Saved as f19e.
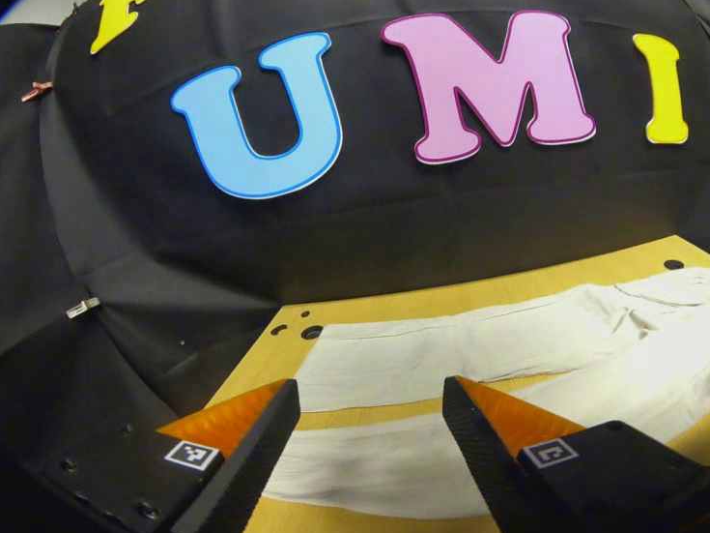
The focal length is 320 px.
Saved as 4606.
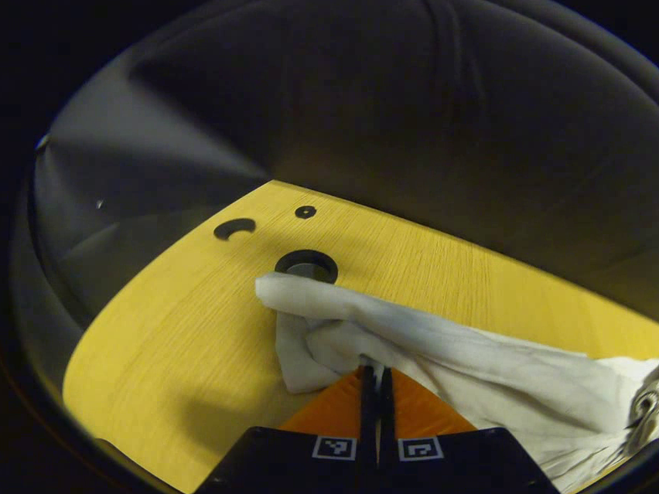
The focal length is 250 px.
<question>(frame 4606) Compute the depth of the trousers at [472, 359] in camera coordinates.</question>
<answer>About 11.5 centimeters</answer>
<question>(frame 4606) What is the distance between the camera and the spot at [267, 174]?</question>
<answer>About 30.5 centimeters</answer>
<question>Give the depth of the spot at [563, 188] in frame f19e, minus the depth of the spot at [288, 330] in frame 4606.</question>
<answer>31.2 centimeters</answer>
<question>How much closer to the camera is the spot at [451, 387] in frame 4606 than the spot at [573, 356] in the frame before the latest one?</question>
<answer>24.8 centimeters</answer>
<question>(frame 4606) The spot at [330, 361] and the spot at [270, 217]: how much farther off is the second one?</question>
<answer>About 11.9 centimeters</answer>
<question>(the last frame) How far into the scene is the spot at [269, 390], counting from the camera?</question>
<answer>About 12.3 centimeters</answer>
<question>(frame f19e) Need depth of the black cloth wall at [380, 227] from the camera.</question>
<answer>About 57.6 centimeters</answer>
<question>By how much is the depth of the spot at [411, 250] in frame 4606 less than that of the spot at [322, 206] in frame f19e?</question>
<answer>32.8 centimeters</answer>
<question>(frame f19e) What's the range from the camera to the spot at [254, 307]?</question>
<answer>About 80.0 centimeters</answer>
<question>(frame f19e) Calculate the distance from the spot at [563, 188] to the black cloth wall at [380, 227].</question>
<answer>About 36.9 centimeters</answer>
